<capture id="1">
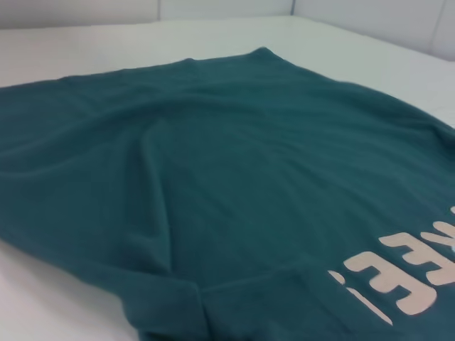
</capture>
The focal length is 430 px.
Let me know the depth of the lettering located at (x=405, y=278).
Looks like 275 mm.

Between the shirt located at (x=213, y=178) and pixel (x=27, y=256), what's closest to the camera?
Closer: pixel (x=27, y=256)

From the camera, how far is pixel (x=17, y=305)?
237 mm from the camera.

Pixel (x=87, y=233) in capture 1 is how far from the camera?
Approximately 289 mm.

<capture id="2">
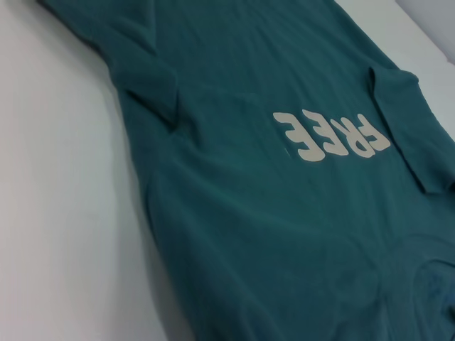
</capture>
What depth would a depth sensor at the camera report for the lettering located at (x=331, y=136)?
Around 393 mm.

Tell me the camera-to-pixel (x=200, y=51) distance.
371 mm from the camera.

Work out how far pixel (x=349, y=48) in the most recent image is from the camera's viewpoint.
Looks like 550 mm.

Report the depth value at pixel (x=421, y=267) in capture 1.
Roughly 286 mm.

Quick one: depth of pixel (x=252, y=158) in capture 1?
Pixel (x=252, y=158) in capture 1 sits about 402 mm away.

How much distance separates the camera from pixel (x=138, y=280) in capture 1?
223 mm or so.

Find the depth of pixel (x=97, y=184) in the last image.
Estimated at 233 mm.

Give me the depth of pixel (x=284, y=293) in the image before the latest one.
About 240 mm from the camera.

